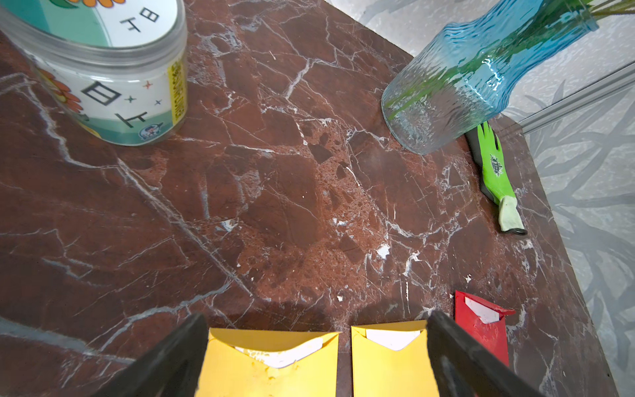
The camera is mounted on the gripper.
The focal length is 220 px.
Prompt: How far apart sideways are the gripper tips and the yellow envelopes at (x=271, y=364), and in what direction? I need it in meters.
Response: Estimate: 0.034 m left.

Prompt: What is the vertical displacement of the yellow envelopes at (x=271, y=364) from the gripper axis in the tool frame? I need it in meters.
Response: The yellow envelopes at (x=271, y=364) are 0.096 m down.

